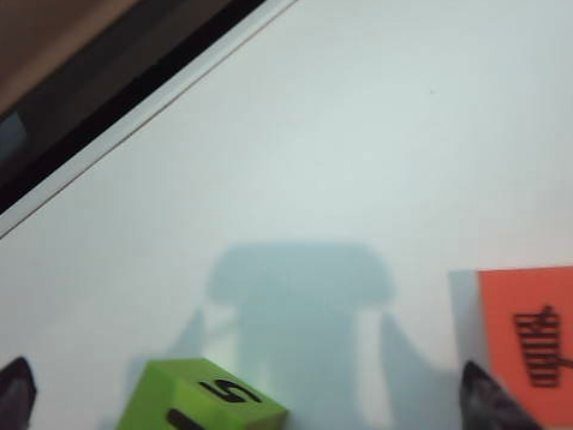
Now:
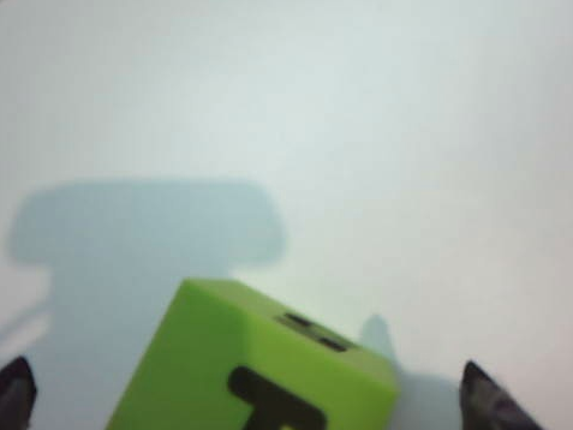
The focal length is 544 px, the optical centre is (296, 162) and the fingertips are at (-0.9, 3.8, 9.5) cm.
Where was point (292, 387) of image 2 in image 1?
[196, 420]
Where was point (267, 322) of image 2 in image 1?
[188, 387]
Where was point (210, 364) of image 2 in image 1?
[155, 408]
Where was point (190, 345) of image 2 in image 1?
[148, 397]
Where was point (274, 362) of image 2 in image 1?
[188, 407]
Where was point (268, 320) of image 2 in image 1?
[191, 385]
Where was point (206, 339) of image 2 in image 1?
[155, 394]
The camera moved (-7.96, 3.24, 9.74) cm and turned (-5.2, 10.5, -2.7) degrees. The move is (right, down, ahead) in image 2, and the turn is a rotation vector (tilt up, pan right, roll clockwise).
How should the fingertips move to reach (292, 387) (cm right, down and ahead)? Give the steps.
In image 1: (196, 420)
Lens distortion: small
Without the rotation = (196, 420) rotated by (5.2, -10.5, 2.7) degrees = (83, 366)
Shift in x = 83 − 292 = -209 px
Pixels from centre = 83 − 296 = -213 px
Depth = (focal length × move right − pixels from centre × move ahead) / shift = (544 × (-7.96) − (-213) × 9.74) / (-209) = (-4330.24 − (-2074.62)) / (-209) = -2255.62 / (-209) = 10.8 cm
Right of the camera = (x − centre x) × depth / focal length = (292 − 296) × 10.8 / 544 = -0.1 cm
Down from the camera = (y − centre y) × depth / focal length = (387 − 162) × 10.8 / 544 = 4.5 cm
From the fingertips = (right, down, depth) − fingertips = (-0.1, 4.5, 10.8) − (-0.9, 3.8, 9.5) = (0.8, 0.7, 1.3) cm
Between the fingers? maybe
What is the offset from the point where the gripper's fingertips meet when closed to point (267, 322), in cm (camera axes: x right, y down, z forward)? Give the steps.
In image 1: (188, 387)
Lens distortion: small
Without the rotation = (188, 387) rotated by (5.2, -10.5, 2.7) degrees = (75, 334)
Shift in x = 75 − 267 = -192 px
Pixels from centre = 75 − 296 = -221 px
Depth = (focal length × move right − pixels from centre × move ahead) / shift = (544 × (-7.96) − (-221) × 9.74) / (-192) = (-4330.24 − (-2152.54)) / (-192) = -2177.7 / (-192) = 11.3 cm
Right of the camera = (x − centre x) × depth / focal length = (267 − 296) × 11.3 / 544 = -0.6 cm
Down from the camera = (y − centre y) × depth / focal length = (322 − 162) × 11.3 / 544 = 3.3 cm
From the fingertips = (right, down, depth) − fingertips = (-0.6, 3.3, 11.3) − (-0.9, 3.8, 9.5) = (0.3, -0.5, 1.8) cm
Between the fingers? no
